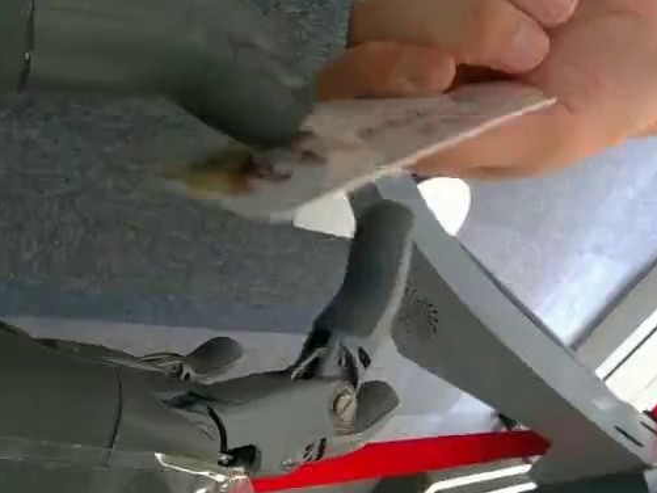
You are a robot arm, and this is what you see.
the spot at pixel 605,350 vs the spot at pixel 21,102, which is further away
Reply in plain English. It's the spot at pixel 605,350.
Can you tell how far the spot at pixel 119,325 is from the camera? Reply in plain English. Approximately 5.0 feet.
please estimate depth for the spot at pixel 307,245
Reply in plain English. It's about 5.5 feet away.
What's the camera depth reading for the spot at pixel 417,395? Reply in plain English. Maybe 8.5 feet.
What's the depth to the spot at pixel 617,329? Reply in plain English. 10.0 feet, roughly.
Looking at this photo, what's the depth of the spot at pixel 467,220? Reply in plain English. Around 6.4 feet.
